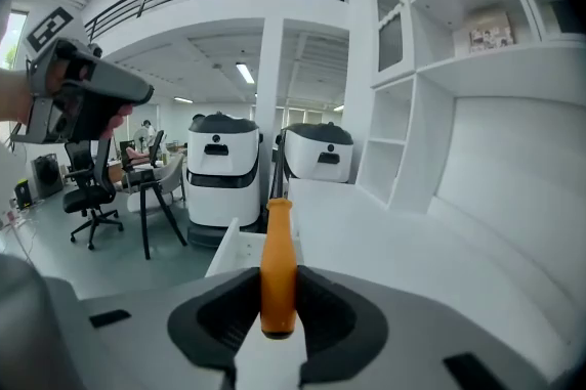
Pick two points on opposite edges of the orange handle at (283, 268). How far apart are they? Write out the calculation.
True span ≈ 2.5 cm
Endpoints: (260, 268), (296, 268)
Apparent span = 296 - 260 = 36 px
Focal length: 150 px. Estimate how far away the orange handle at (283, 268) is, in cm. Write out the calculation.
Distance = focal length × true span / apparent span = 150 × 2.5 / 36 = 10.4 cm
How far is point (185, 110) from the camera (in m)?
4.055
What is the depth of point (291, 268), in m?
0.101
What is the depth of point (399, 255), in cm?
28.1
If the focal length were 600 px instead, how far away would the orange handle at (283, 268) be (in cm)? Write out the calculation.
Distance = focal length × true span / apparent span = 600 × 2.5 / 36 = 41.7 cm
